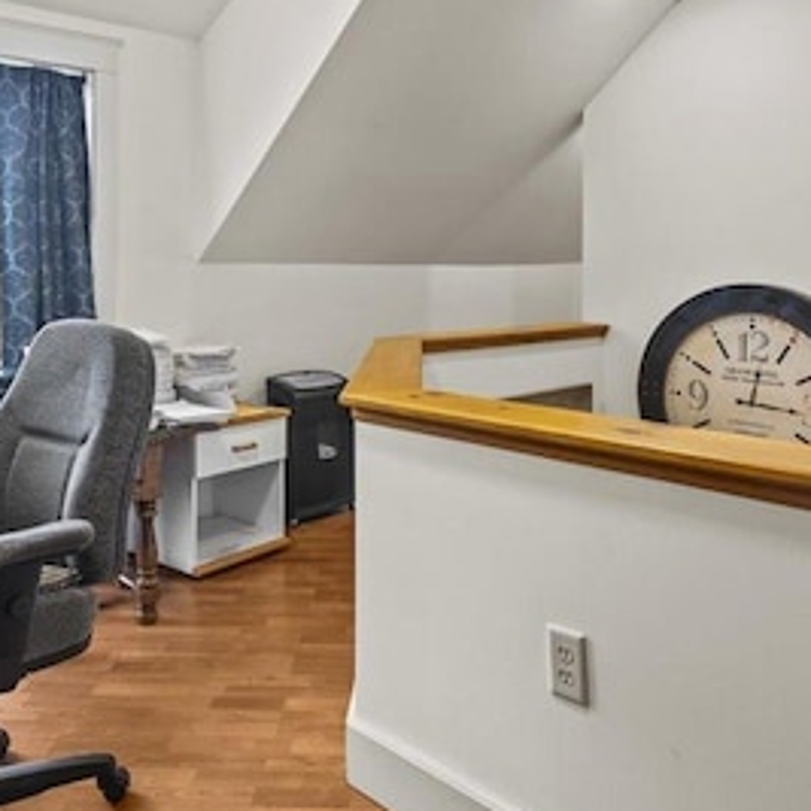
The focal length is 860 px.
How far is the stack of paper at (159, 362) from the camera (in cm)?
333.6
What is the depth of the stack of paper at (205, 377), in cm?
343.2
